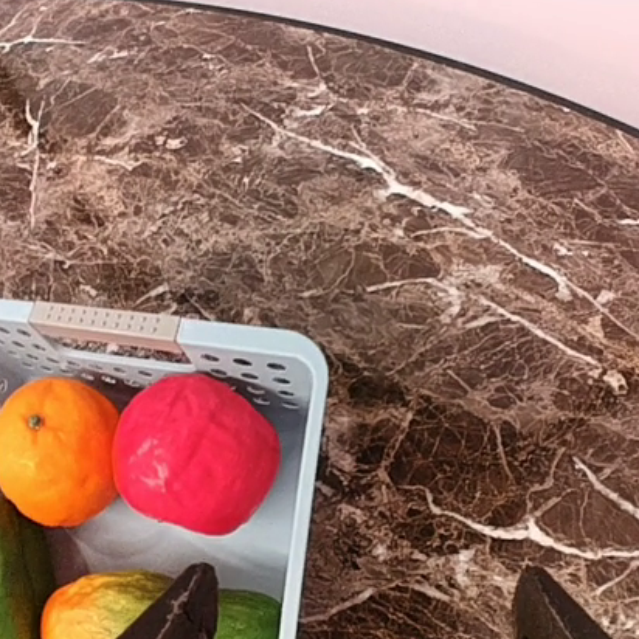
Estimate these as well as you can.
Please tell me the depth of the orange ball at column 56, row 424 as seen from the camera. Give it in centimeters.
21.4
Along the line the hand is pointing, how far ahead of the fingertips does the red ball at column 197, row 456 lie? Give it in centimeters.
9.5
From the jaws, how far left or right is the red ball at column 197, row 456? Give it in centimeters. Use signs: + is right.
-6.6
